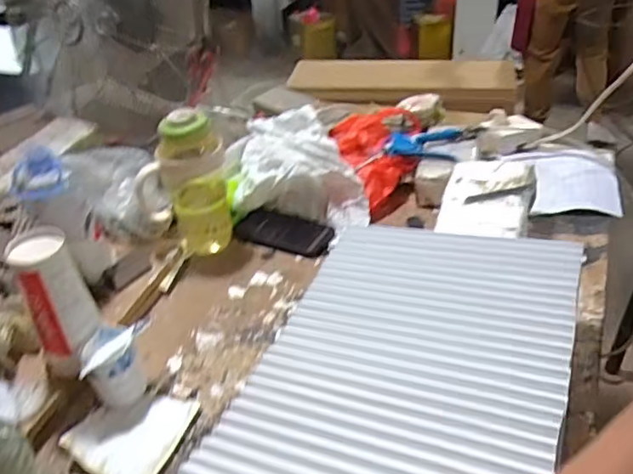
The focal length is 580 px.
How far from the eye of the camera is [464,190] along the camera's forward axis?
0.813 meters

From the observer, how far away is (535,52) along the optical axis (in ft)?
7.308

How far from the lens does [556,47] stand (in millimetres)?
2182

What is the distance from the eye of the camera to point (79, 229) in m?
0.780

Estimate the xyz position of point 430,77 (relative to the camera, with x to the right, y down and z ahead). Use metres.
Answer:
(0.416, -0.580, 2.107)

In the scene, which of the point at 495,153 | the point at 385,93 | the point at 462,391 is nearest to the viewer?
the point at 462,391

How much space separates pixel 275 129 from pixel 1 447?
635 mm

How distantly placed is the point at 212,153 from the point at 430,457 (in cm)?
52.1

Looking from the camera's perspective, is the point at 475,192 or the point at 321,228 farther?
the point at 321,228

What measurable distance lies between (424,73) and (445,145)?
119.6 cm

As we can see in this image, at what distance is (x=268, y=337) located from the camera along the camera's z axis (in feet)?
2.547

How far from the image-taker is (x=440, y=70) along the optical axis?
2.090m

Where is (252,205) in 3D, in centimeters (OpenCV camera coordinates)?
(-10.5, -5.2, 94.9)

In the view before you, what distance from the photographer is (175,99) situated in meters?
1.266

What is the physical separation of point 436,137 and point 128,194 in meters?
0.515

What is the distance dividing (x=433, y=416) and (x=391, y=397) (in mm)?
55

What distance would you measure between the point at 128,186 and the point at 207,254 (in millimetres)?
166

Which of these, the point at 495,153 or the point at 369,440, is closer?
the point at 369,440

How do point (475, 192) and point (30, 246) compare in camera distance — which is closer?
point (30, 246)

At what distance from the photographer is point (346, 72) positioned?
207.5 centimetres

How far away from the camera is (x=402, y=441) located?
657mm

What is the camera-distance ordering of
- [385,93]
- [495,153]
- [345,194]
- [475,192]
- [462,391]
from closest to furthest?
1. [462,391]
2. [475,192]
3. [345,194]
4. [495,153]
5. [385,93]

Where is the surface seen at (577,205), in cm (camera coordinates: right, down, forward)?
(39.3, -4.7, 87.4)
